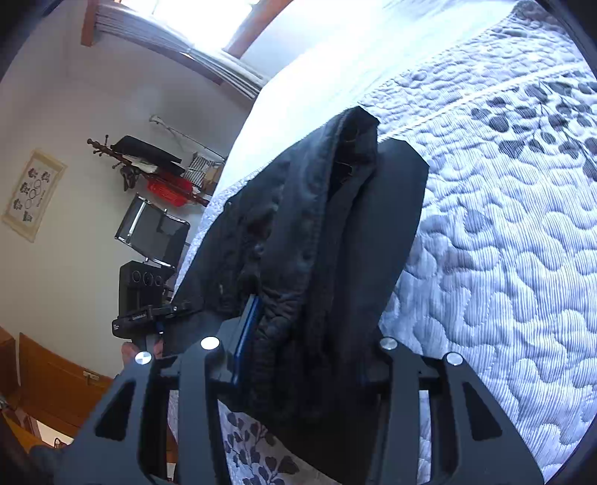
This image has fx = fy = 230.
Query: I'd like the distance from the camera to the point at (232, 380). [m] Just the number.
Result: 0.062
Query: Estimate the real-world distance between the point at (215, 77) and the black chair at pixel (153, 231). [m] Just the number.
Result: 1.456
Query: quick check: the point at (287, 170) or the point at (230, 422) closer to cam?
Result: point at (287, 170)
